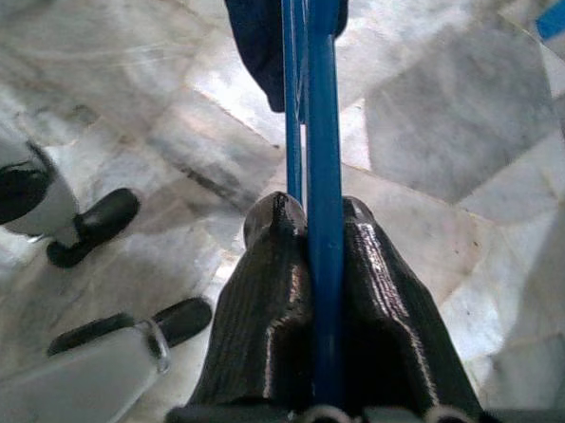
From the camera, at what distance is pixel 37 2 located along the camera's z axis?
78.0 cm

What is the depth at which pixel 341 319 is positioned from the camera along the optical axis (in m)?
0.065

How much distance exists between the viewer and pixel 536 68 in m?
0.850

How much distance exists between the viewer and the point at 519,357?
723 mm

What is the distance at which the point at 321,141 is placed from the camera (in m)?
0.071

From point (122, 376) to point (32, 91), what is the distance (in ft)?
2.148

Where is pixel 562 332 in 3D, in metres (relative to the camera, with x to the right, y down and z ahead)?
(0.534, 0.230, 0.735)

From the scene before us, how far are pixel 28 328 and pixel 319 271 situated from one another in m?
0.766

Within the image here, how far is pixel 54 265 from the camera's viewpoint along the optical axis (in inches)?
26.76

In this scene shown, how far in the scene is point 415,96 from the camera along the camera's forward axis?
802 millimetres

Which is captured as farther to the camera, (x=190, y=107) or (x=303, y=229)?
(x=190, y=107)

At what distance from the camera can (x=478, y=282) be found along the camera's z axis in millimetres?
742

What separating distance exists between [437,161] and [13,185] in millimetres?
705

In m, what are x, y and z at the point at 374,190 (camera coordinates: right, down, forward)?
(0.179, -0.042, 0.753)

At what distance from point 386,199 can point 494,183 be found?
23.2 centimetres

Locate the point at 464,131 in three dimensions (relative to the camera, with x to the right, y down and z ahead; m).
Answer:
(0.379, -0.167, 0.799)

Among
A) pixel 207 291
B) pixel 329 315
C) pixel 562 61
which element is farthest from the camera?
pixel 562 61

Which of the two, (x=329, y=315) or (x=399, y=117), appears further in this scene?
(x=399, y=117)

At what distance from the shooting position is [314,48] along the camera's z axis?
0.074 m

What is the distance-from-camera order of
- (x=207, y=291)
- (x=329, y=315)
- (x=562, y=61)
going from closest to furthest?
(x=329, y=315) < (x=207, y=291) < (x=562, y=61)

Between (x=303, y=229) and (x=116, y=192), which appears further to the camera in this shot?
(x=116, y=192)

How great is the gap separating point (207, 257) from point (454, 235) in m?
0.475

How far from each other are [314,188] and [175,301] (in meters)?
0.655
